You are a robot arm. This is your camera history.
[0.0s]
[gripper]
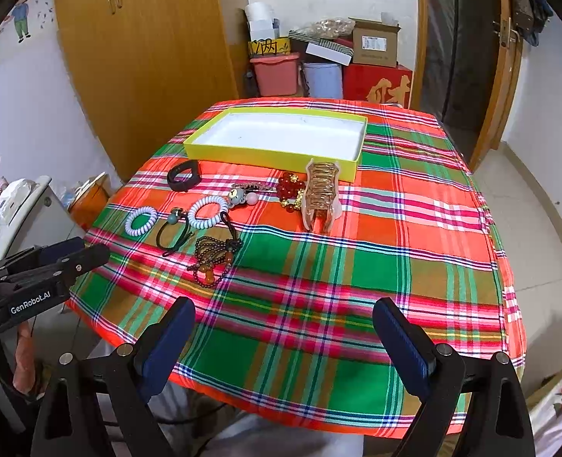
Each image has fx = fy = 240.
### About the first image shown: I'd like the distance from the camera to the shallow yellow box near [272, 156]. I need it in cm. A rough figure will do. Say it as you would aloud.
thirty-one centimetres

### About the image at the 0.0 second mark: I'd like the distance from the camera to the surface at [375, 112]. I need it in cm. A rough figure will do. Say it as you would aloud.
forty-four centimetres

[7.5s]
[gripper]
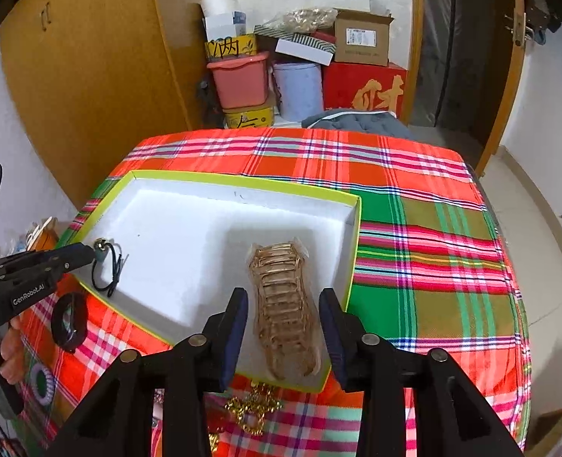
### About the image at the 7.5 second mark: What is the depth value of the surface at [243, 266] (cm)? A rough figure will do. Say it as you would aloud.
nineteen centimetres

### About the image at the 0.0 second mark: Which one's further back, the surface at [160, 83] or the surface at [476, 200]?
the surface at [160, 83]

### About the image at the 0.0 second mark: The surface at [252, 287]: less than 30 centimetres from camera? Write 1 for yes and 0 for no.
1

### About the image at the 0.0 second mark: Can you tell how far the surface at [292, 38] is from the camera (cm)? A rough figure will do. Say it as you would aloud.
eighty-four centimetres

